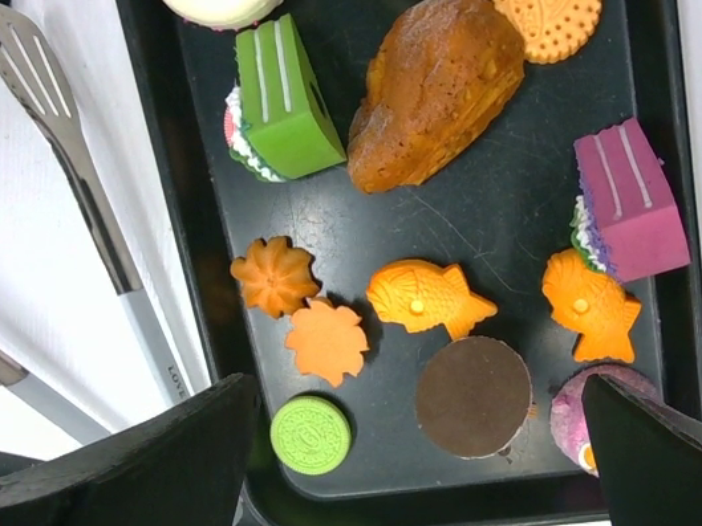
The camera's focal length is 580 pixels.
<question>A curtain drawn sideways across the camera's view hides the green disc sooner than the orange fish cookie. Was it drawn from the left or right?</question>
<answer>left</answer>
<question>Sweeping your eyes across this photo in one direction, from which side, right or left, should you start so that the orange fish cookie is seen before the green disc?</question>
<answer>right</answer>
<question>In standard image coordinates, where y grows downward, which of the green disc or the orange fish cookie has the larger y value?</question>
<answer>the green disc</answer>
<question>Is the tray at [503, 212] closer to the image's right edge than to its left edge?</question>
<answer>yes</answer>
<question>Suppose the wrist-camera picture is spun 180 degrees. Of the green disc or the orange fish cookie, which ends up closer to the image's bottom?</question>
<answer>the orange fish cookie</answer>
